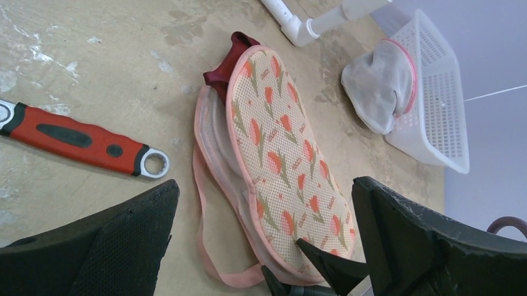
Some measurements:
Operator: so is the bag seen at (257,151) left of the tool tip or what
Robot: yes
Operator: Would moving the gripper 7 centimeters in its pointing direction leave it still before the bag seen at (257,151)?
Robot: yes
